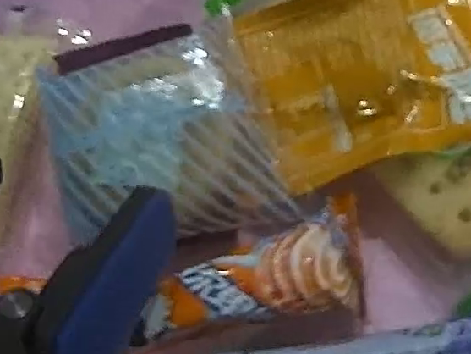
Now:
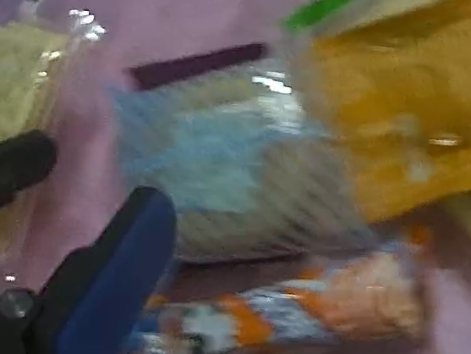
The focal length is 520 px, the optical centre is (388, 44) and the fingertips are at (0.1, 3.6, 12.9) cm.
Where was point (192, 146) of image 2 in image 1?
[119, 123]
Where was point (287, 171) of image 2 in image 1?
[211, 146]
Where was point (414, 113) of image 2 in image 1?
[336, 84]
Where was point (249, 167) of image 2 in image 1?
[175, 143]
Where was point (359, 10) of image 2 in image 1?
out of view
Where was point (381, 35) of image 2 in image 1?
[302, 11]
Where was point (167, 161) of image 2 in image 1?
[95, 139]
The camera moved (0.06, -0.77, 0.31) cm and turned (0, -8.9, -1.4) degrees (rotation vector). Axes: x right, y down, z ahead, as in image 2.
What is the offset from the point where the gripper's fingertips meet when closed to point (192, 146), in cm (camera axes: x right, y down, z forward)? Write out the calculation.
Match in image 1: (119, 123)
Lens distortion: noticeable, but triangulation still works here
Without the rotation = (119, 123) rotated by (0, 8.9, 1.4) degrees = (213, 113)
Disparity in y = 113 - 146 = -33 px
Pixels from centre = 113 - 44 = 69 px
Depth = (focal length * move down - pixels from centre * move ahead) / disparity = (520 * (-0.77) - 69 * 0.31) / (-33) = (-400.4 - 21.39) / (-33) = -421.79 / (-33) = 12.8 cm
Right of the camera: about -5.2 cm
Down from the camera: about 2.7 cm
From the fingertips = (right, down, depth) - fingertips = (-5.2, 2.7, 12.8) - (0.1, 3.6, 12.9) = (-5.3, -0.9, -0.1) cm
Between the fingers? no
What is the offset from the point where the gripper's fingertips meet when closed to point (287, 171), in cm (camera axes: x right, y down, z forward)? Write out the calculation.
Match in image 1: (211, 146)
Lens distortion: noticeable, but triangulation still works here
Without the rotation = (211, 146) rotated by (0, 8.9, 1.4) degrees = (295, 139)
Disparity in y = 139 - 171 = -32 px
Pixels from centre = 139 - 44 = 95 px
Depth = (focal length * move down - pixels from centre * move ahead) / disparity = (520 * (-0.77) - 95 * 0.31) / (-32) = (-400.4 - 29.45) / (-32) = -429.85 / (-32) = 13.4 cm
Right of the camera: about -2.7 cm
Down from the camera: about 3.4 cm
From the fingertips = (right, down, depth) - fingertips = (-2.7, 3.4, 13.4) - (0.1, 3.6, 12.9) = (-2.8, -0.2, 0.5) cm
Between the fingers? maybe
